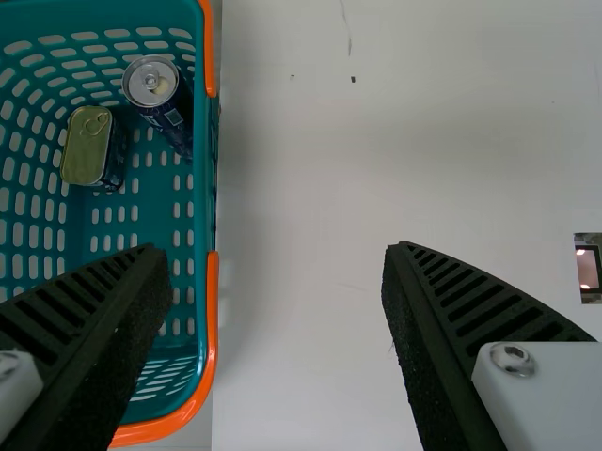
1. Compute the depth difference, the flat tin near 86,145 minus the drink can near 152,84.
How much farther the flat tin near 86,145 is than the drink can near 152,84 from the camera: 102 millimeters.
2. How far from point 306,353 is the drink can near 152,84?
The vector from the drink can near 152,84 to point 306,353 has a length of 281 millimeters.
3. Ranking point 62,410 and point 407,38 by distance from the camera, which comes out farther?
Of point 62,410 and point 407,38, the one sitting further away is point 407,38.
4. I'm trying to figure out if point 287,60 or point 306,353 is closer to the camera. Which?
Comparing how far point 287,60 and point 306,353 are from the camera, the nearer is point 306,353.
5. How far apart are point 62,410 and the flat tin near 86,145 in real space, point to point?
The straight-line distance between point 62,410 and the flat tin near 86,145 is 458 millimeters.
